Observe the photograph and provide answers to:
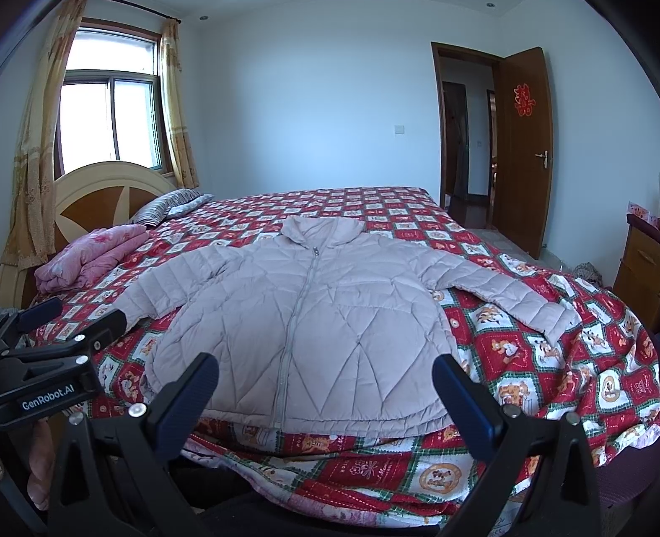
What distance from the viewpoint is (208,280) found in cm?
58.8

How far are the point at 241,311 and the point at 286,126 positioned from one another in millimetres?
2432

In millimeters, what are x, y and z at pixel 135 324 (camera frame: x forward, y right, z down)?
(426, -419, 114)

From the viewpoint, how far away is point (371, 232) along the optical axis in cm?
85.2

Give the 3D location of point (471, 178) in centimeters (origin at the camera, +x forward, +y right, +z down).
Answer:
(382.0, 247.4, -160.8)

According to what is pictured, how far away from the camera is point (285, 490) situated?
19.0 centimetres

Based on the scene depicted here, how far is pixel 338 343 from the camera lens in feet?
1.178

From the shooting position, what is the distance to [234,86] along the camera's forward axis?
6.862ft

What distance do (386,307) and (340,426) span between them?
0.200 metres

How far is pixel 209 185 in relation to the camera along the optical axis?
8.544 feet

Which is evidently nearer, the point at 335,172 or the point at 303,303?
the point at 303,303

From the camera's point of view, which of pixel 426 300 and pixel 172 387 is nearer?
pixel 172 387

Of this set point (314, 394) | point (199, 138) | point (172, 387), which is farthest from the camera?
point (199, 138)

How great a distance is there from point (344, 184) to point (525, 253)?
2.012 metres

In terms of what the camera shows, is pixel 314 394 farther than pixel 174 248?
No

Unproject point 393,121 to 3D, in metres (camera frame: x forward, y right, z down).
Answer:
(2.224, 0.638, -1.475)

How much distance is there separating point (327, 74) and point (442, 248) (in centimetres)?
233.0

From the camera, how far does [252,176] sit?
256.1 cm

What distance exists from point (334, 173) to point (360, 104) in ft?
2.577

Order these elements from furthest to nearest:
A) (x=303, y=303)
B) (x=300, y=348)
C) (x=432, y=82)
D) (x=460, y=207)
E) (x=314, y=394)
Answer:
(x=460, y=207) > (x=432, y=82) > (x=303, y=303) > (x=300, y=348) > (x=314, y=394)

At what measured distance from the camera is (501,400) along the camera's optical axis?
236mm

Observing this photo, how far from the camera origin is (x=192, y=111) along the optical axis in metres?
2.126

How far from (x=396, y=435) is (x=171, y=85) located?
8.754 ft
